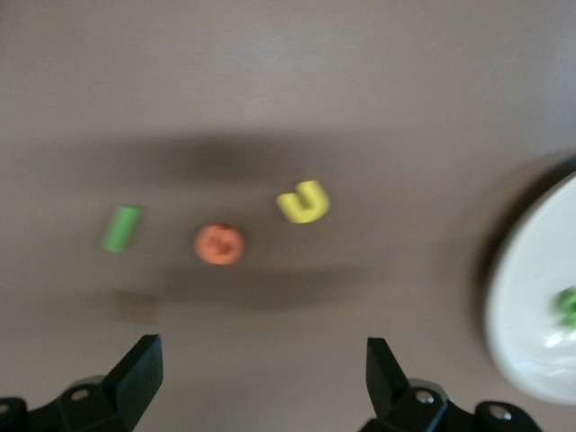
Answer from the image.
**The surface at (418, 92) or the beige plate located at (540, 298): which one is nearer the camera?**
surface at (418, 92)

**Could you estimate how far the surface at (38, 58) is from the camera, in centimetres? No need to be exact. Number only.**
19

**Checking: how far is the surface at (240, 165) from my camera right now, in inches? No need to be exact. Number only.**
9

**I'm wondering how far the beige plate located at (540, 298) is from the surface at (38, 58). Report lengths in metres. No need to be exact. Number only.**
0.37

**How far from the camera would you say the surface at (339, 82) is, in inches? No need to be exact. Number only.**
8

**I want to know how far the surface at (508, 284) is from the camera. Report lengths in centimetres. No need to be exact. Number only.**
25

